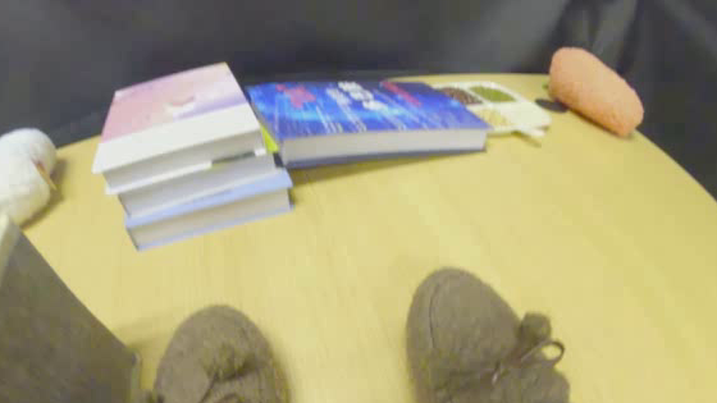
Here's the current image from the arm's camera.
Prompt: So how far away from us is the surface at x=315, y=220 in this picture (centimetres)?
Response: 41.3

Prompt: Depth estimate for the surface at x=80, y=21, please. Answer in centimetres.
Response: 56.0

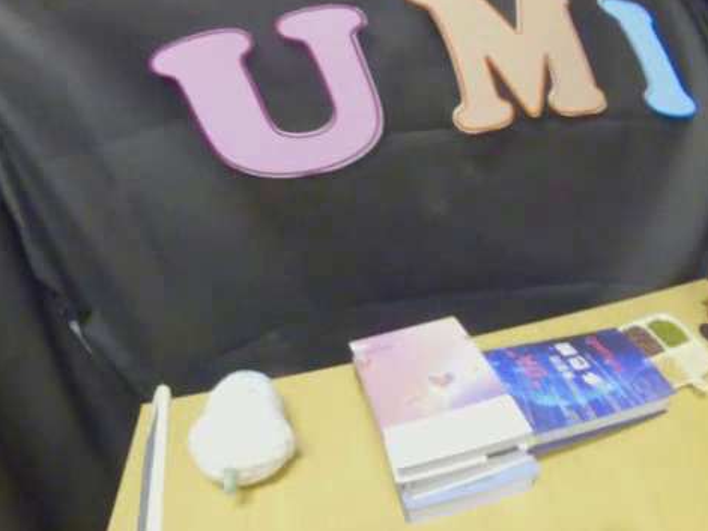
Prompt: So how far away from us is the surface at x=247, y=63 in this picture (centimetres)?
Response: 67.1

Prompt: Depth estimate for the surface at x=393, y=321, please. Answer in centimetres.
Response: 93.0

